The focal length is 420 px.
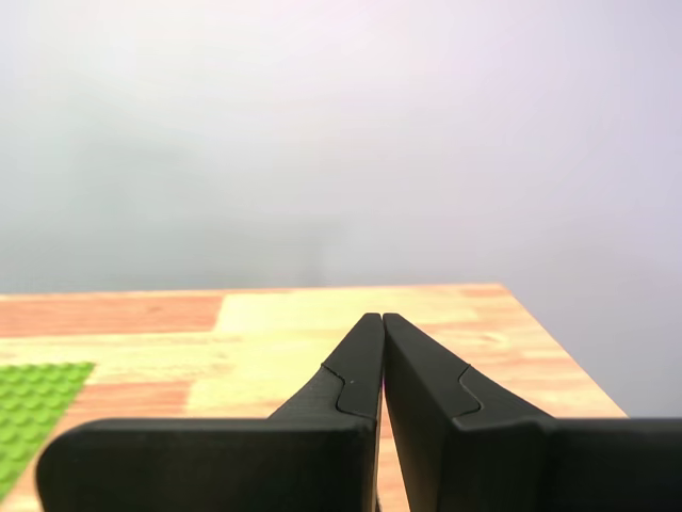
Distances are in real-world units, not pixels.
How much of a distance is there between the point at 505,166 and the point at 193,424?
1.095 metres

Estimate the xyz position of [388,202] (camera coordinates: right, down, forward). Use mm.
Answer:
(100, -133, 1045)

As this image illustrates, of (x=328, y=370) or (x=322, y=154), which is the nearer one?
(x=328, y=370)

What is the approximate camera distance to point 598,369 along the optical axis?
1304mm

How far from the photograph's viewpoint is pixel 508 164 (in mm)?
1027

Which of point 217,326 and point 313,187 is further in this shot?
point 313,187

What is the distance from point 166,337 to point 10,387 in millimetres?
131

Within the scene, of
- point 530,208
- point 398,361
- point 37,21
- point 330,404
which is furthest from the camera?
point 530,208

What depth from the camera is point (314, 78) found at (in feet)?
3.011

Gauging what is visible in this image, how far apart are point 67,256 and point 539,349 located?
1.072 meters

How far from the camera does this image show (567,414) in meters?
0.354

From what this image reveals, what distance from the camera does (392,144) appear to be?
0.988 meters

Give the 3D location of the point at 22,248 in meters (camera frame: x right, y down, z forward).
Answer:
(-0.783, -0.019, 1.003)

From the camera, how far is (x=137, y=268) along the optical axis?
3.474 feet

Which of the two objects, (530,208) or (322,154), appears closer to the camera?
(322,154)

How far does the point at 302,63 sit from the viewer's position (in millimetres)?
904

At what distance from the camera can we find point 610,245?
1133 millimetres

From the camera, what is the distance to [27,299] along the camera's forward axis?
0.498m

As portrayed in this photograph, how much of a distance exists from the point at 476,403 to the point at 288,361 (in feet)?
1.192

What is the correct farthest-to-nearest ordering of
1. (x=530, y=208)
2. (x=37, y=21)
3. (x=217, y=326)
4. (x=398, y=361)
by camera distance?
(x=530, y=208) → (x=37, y=21) → (x=217, y=326) → (x=398, y=361)

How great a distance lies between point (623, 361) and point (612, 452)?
154.6 centimetres

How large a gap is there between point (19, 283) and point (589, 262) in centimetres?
148.9

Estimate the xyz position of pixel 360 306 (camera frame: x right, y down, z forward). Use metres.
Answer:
(0.015, 0.061, 0.505)
